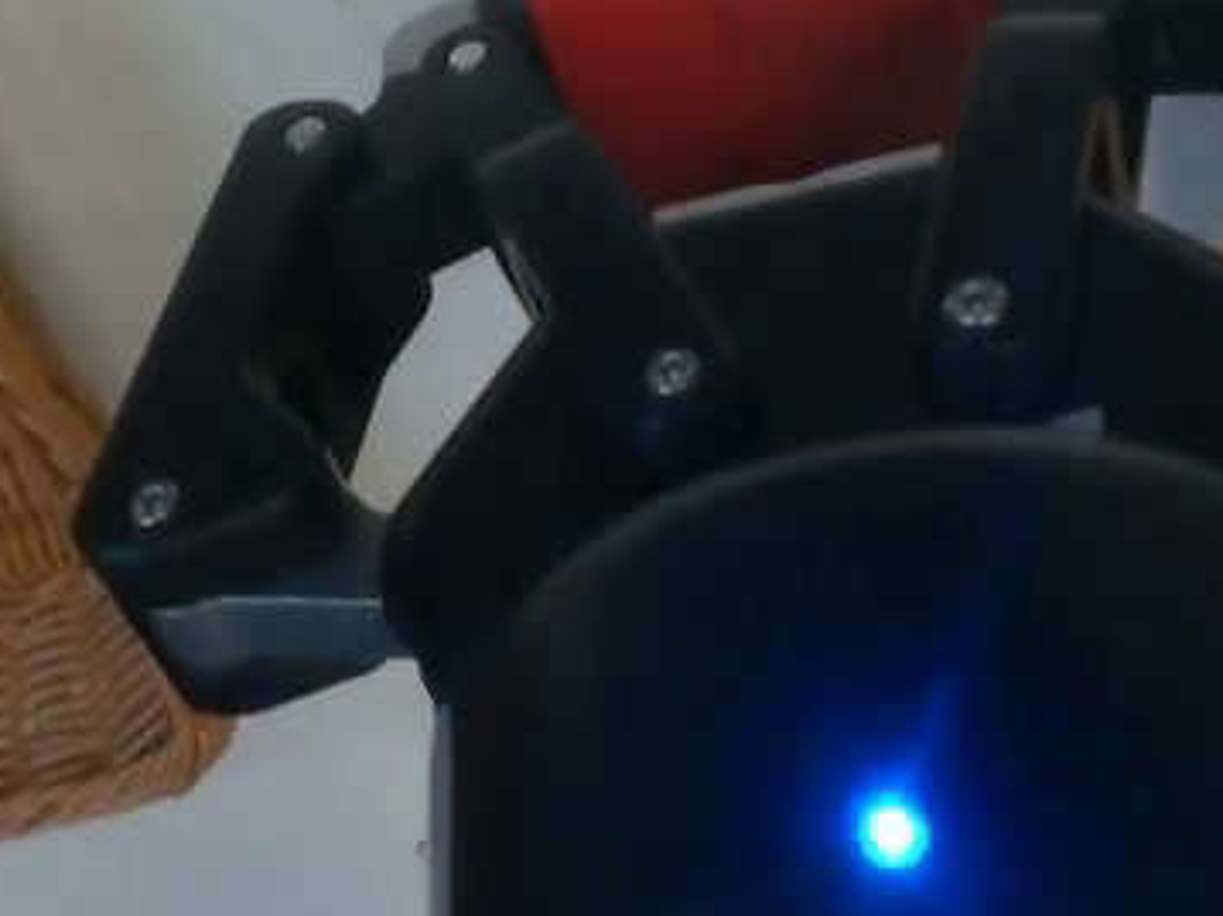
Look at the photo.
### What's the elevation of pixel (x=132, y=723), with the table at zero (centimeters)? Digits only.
5

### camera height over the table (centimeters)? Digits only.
41

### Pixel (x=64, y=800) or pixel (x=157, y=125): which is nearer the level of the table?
pixel (x=157, y=125)

